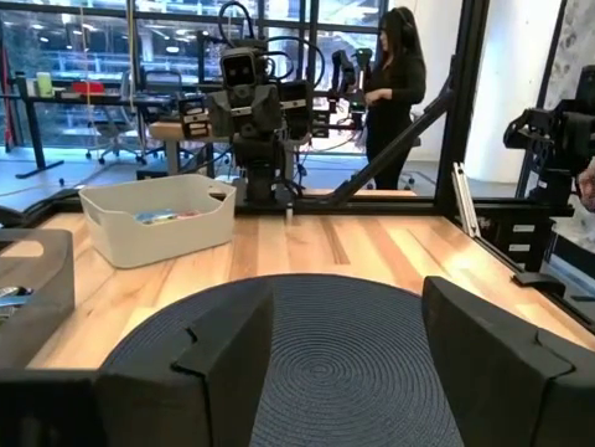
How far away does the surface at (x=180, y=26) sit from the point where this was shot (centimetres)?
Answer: It's about 377.9 cm away.
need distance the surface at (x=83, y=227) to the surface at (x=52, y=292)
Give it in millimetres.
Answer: It's about 299 mm.
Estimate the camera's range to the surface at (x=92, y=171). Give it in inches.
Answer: Estimated at 152.1 in.
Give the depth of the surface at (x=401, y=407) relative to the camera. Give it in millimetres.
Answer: Roughly 317 mm from the viewpoint.
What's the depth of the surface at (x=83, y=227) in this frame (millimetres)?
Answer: Close to 661 mm.
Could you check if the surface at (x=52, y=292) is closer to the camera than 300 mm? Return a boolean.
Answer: False
